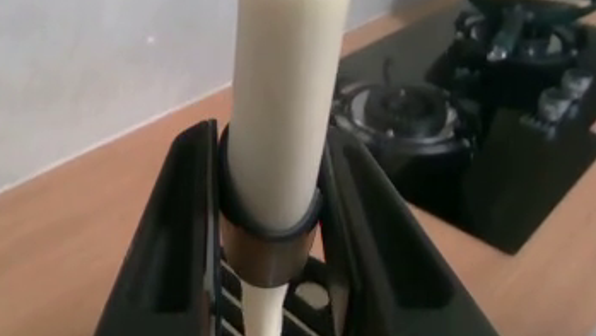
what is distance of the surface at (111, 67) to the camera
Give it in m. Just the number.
0.742

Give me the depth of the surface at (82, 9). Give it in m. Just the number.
0.668

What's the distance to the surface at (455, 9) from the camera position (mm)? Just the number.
1147

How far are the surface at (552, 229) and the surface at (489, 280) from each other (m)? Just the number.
0.119

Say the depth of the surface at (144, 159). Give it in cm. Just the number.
73.7

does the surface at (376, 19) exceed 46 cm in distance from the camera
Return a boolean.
True

